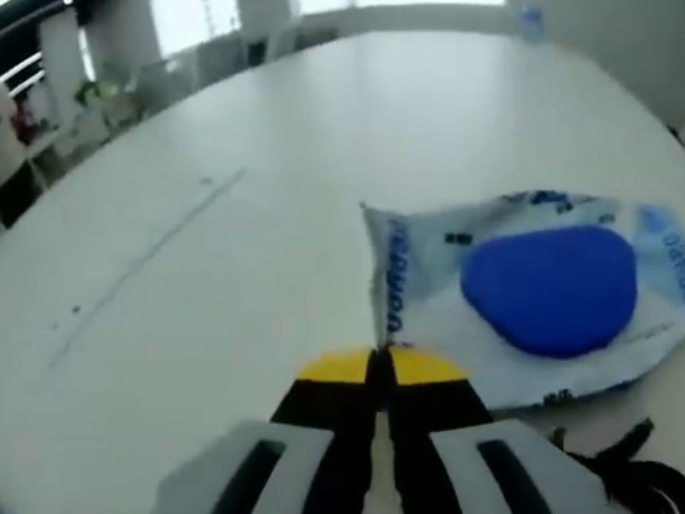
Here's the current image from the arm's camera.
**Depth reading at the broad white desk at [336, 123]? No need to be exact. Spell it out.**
thirty-seven centimetres

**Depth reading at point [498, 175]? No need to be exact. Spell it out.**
twenty-four centimetres

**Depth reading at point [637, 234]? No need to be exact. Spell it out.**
thirteen centimetres

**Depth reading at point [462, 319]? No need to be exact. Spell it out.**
thirteen centimetres

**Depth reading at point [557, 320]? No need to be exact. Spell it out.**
eleven centimetres

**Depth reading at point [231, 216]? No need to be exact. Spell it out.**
twenty-six centimetres

